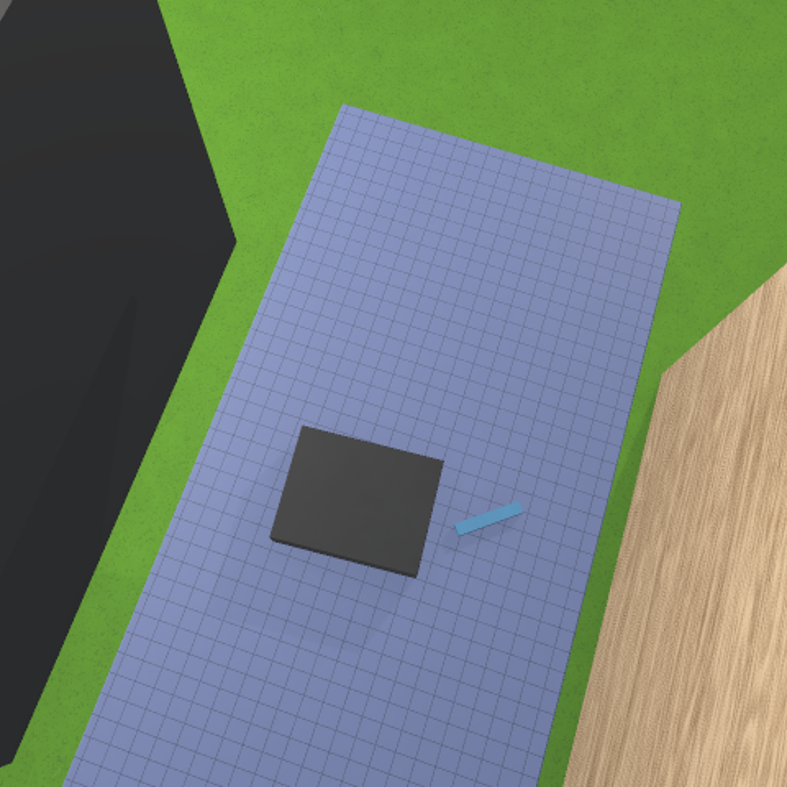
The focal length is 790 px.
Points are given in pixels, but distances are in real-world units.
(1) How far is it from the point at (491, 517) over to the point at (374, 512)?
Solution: ~154 millimeters
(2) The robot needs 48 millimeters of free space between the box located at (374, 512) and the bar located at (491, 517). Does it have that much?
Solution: No
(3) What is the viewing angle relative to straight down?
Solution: ~17 degrees
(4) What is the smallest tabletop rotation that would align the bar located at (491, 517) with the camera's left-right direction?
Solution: ~20 degrees
